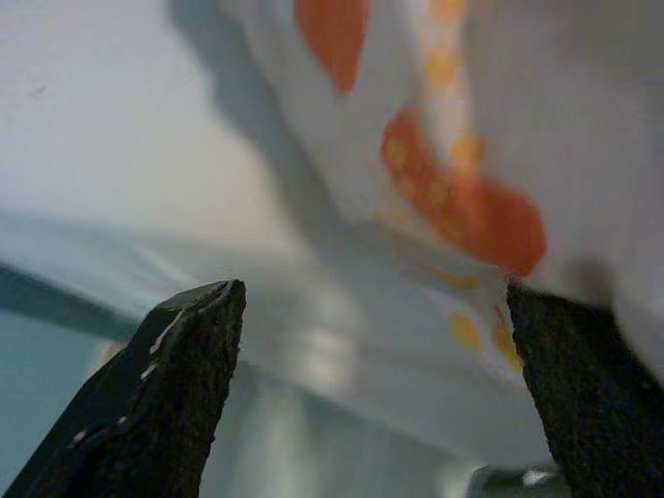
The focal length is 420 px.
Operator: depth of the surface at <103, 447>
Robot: 2.2 in
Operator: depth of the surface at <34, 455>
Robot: 2.3 in
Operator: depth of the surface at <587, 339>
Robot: 2.7 in
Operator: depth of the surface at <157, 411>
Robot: 2.5 in
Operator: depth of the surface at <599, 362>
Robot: 2.6 in
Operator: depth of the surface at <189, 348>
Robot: 2.9 in
